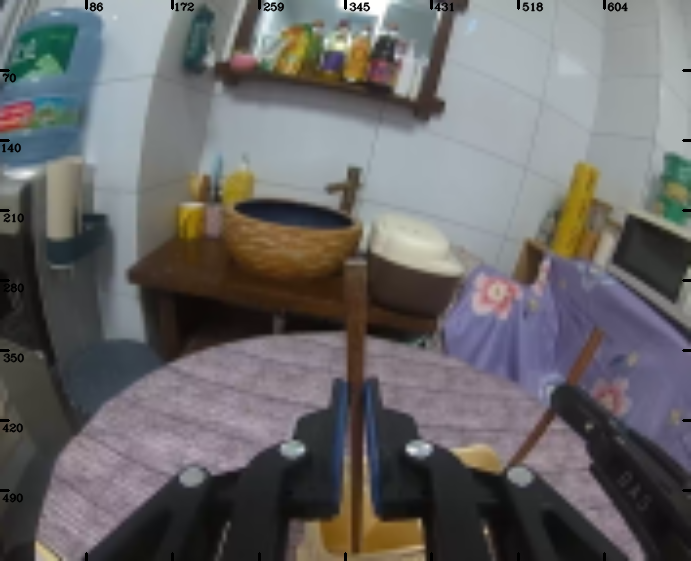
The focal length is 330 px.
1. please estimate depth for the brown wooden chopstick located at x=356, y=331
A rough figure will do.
0.11 m
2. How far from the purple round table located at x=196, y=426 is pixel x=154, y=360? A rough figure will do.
0.55 m
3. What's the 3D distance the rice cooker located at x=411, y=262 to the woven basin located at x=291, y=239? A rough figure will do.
0.27 m
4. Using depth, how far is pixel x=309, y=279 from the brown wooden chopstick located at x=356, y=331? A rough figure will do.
0.69 m
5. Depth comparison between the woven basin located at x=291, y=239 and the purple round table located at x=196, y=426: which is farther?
the woven basin
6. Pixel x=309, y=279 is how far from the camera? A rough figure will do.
0.79 m
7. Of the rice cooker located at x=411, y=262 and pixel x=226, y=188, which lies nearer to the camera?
the rice cooker located at x=411, y=262
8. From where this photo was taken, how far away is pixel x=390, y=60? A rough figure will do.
0.83 m
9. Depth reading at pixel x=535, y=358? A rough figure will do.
0.79 m
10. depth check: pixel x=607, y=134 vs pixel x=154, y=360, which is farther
pixel x=607, y=134
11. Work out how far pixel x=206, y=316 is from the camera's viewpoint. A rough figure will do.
1.02 m
